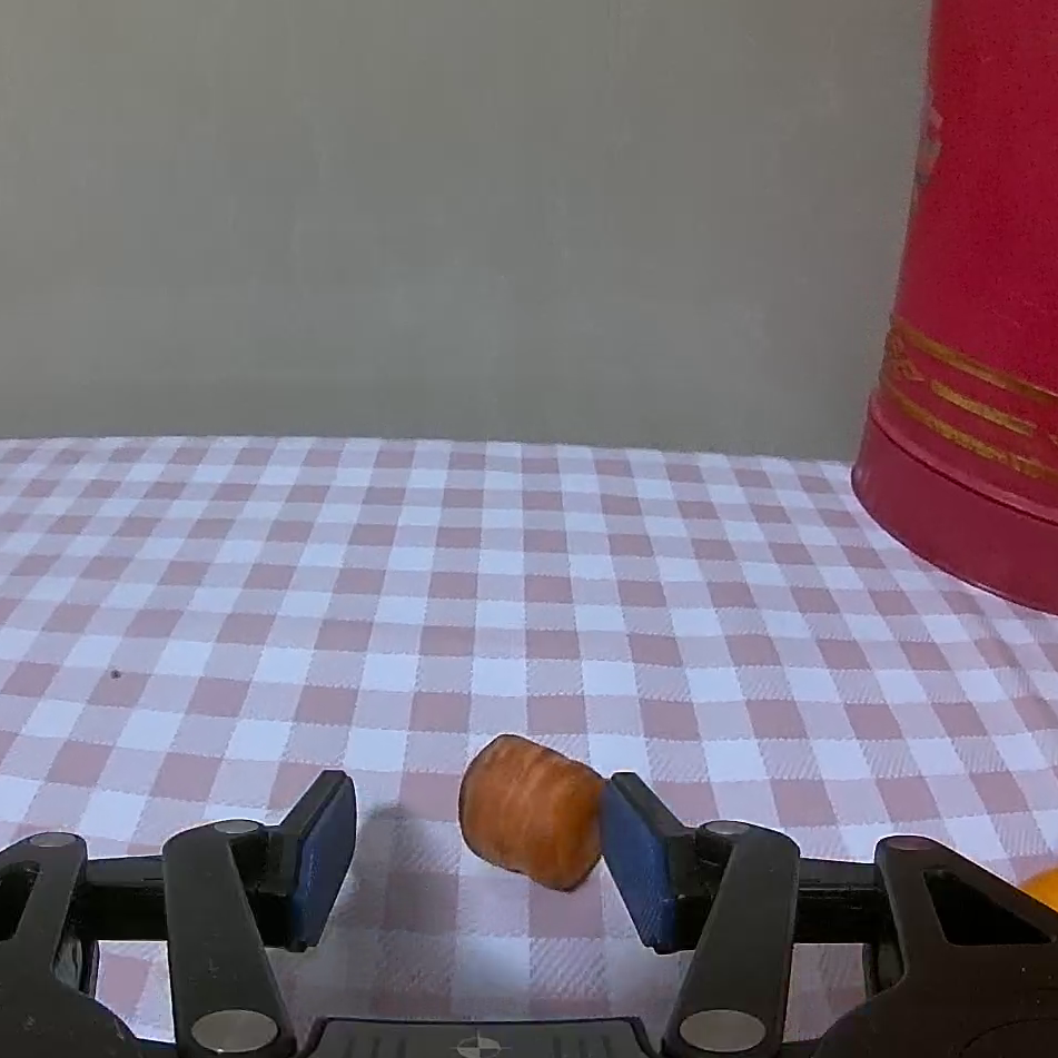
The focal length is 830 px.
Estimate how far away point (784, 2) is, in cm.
27.1
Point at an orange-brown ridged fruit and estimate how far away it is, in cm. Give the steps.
Position in the image: (532, 803)
Endpoints: (508, 869), (558, 753)
Apparent span = sqrt((558 - 508)^2 + (869 - 753)^2) = 126 px
Physical span ≈ 2.5 cm
Distance = focal length * physical span / apparent span = 830 * 2.5 / 126 = 16.5 cm
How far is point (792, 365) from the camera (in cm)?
35.8
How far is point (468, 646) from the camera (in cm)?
23.3
